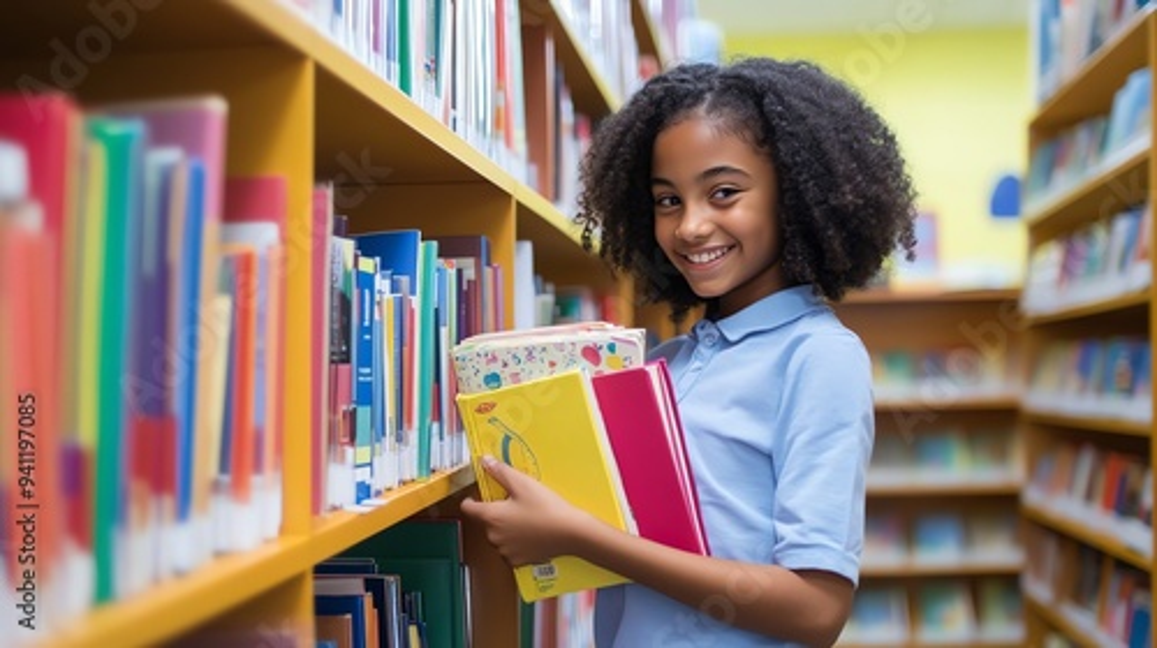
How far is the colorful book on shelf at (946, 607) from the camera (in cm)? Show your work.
Edge pixels: (946, 580), (946, 641)
Physical span ~ 24.3 cm
Span in the image = 641 - 580 = 61 px
Focal length ~ 1130 px
Depth = focal length * physical span / span in the image = 1130 * 24.3 / 61 = 450.1 cm
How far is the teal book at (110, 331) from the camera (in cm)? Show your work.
Edge pixels: (113, 120), (113, 600)
Physical span ~ 24.9 cm
Span in the image = 600 - 120 = 480 px
Depth = focal length * physical span / span in the image = 1130 * 24.9 / 480 = 58.6 cm
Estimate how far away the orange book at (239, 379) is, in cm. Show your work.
Edge pixels: (241, 244), (239, 550)
Physical span ~ 19.8 cm
Span in the image = sqrt((241 - 239)**2 + (550 - 244)**2) = 306 px
Depth = focal length * physical span / span in the image = 1130 * 19.8 / 306 = 73.1 cm
